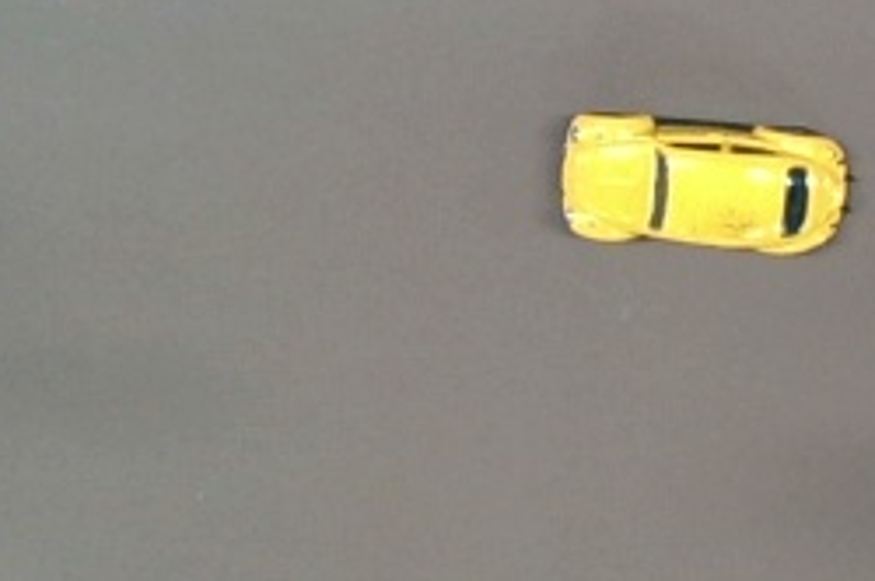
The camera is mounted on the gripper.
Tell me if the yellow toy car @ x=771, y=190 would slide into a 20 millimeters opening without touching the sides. no
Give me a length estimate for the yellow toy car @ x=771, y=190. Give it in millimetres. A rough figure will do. 105 millimeters
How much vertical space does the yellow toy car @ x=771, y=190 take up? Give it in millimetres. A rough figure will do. 36 millimeters
